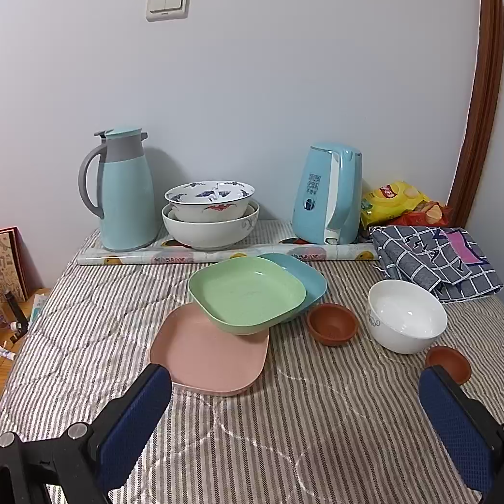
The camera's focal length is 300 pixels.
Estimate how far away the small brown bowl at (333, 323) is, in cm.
41.5
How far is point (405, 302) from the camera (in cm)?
43.8
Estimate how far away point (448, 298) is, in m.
0.515
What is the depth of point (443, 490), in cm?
23.4
